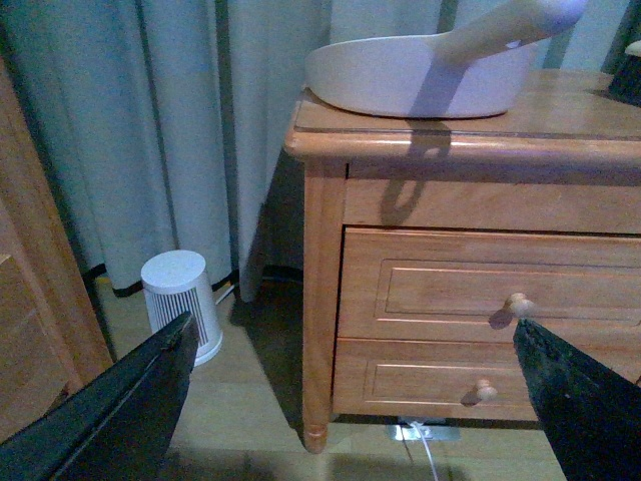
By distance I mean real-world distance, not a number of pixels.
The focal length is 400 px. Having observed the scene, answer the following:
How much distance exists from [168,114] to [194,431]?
0.525m

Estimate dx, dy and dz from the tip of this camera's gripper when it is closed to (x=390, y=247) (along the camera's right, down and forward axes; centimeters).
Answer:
(5.9, -2.0, 28.4)

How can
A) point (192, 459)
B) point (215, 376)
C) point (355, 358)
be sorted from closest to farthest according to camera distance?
1. point (355, 358)
2. point (192, 459)
3. point (215, 376)

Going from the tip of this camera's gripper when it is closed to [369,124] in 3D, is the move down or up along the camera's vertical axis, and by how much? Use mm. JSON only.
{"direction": "up", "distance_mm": 124}

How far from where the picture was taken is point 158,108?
2.206 ft

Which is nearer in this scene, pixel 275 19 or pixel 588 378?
pixel 588 378

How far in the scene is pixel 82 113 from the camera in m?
0.653

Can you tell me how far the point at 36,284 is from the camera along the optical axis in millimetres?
423

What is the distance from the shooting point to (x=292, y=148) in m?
0.319

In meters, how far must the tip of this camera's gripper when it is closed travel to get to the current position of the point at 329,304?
0.321

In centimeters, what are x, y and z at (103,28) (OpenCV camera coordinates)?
(-33.5, -33.7, 61.3)

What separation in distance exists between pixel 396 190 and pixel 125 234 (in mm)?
626

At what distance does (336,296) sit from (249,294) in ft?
1.491

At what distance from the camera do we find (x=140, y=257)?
826mm

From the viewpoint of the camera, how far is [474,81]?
0.324m

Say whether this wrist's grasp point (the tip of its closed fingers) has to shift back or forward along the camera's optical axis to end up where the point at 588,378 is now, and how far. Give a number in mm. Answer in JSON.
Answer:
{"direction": "back", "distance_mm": 24}

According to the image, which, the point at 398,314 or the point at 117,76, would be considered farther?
the point at 117,76

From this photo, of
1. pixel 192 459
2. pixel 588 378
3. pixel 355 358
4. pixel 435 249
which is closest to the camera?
pixel 588 378

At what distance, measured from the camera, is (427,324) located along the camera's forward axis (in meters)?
0.444

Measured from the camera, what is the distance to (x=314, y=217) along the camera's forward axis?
0.363 meters

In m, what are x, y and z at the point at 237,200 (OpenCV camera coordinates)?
(-0.157, -0.086, 0.763)

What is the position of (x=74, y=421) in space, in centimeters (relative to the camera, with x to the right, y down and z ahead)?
(-4.1, 2.9, 6.6)

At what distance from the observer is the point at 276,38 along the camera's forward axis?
2.112 ft

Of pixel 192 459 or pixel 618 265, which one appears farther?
pixel 192 459

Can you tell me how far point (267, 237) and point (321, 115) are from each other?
1.565 feet

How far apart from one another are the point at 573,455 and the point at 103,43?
76.0 cm

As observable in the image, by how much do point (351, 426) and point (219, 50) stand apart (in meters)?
0.662
